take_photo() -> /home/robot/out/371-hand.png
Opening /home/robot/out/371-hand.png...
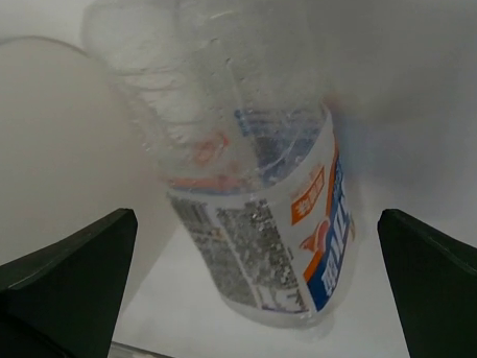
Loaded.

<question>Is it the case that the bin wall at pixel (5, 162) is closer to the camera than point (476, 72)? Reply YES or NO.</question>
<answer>NO.</answer>
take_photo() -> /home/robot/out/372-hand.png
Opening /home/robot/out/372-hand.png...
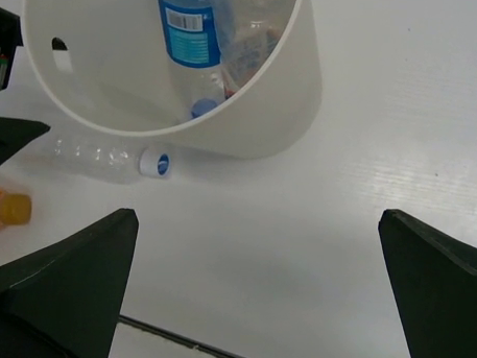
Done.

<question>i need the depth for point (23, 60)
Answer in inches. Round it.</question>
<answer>~23 inches.</answer>
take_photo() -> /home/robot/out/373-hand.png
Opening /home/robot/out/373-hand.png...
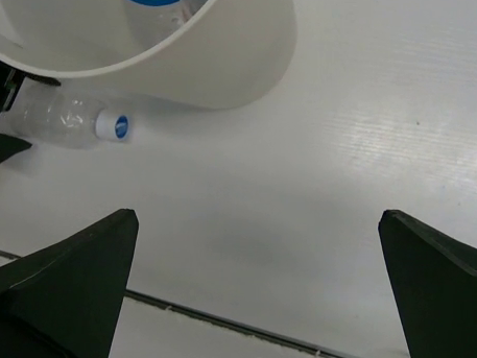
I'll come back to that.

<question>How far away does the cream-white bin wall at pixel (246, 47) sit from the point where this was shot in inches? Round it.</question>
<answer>~10 inches.</answer>
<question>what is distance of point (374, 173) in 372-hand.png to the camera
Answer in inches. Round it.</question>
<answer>~17 inches.</answer>
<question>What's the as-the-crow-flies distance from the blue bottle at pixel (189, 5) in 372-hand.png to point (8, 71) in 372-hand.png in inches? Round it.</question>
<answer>~6 inches.</answer>
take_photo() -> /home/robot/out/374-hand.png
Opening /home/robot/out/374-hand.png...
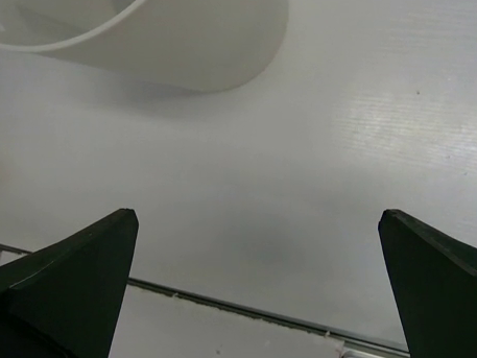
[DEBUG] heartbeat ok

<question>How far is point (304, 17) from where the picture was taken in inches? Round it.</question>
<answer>~16 inches.</answer>
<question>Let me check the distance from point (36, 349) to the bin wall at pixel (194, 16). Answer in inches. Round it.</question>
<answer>~7 inches.</answer>
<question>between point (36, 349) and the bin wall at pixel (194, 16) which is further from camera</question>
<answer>The bin wall at pixel (194, 16).</answer>
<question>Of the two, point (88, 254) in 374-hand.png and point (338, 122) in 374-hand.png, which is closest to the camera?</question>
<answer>Point (88, 254) in 374-hand.png.</answer>
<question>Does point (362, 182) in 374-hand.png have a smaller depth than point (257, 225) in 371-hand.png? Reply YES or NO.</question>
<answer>NO.</answer>
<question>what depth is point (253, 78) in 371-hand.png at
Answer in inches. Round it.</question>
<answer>~5 inches.</answer>
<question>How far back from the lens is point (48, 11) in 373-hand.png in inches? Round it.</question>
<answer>~12 inches.</answer>
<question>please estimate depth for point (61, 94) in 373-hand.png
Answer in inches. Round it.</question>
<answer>~19 inches.</answer>
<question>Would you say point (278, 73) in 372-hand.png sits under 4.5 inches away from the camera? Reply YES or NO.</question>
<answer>NO.</answer>
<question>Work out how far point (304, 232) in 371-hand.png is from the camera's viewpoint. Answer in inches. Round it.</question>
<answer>~6 inches.</answer>
